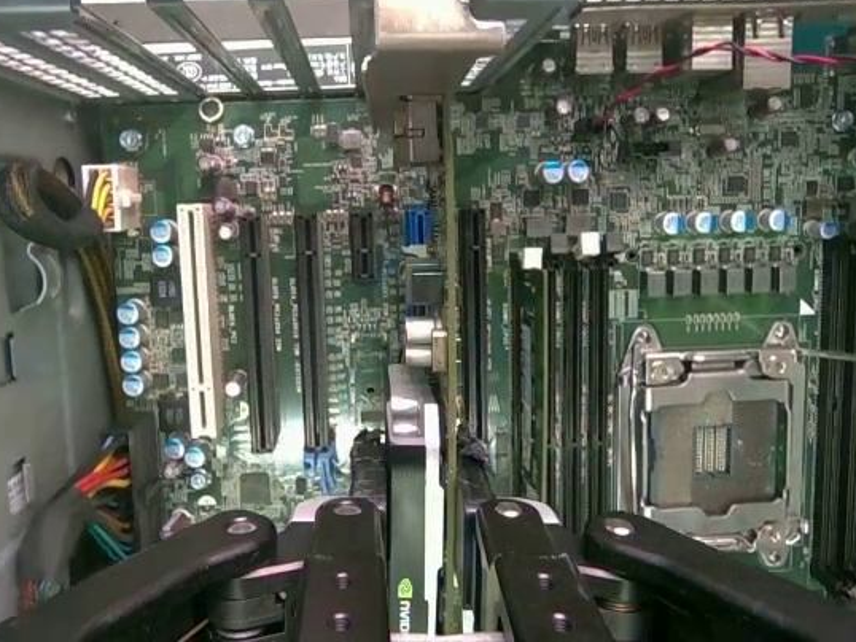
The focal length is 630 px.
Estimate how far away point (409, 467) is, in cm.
13.0
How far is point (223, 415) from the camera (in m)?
0.240
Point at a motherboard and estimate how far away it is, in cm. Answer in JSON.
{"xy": [643, 243], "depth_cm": 24.1}
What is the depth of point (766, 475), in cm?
25.0
